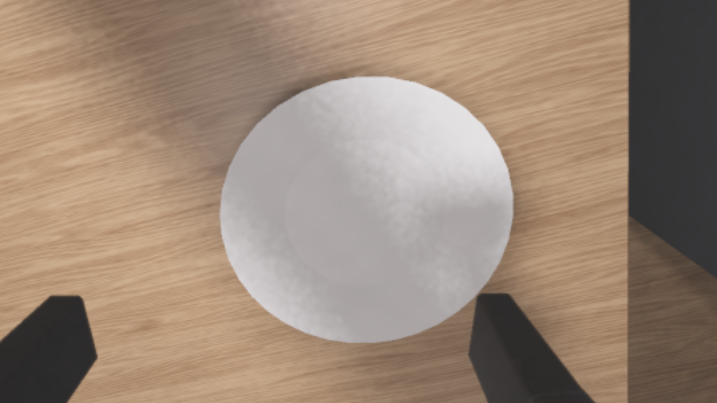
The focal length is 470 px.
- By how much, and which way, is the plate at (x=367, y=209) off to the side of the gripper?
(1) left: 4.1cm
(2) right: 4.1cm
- 2
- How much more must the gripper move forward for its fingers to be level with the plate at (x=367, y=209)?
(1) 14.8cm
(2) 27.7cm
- 2
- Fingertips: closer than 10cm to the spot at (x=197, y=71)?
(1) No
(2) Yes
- 1
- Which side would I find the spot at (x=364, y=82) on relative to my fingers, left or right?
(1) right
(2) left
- 1
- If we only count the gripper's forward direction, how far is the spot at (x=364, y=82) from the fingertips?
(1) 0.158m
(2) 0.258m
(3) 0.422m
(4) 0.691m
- 2
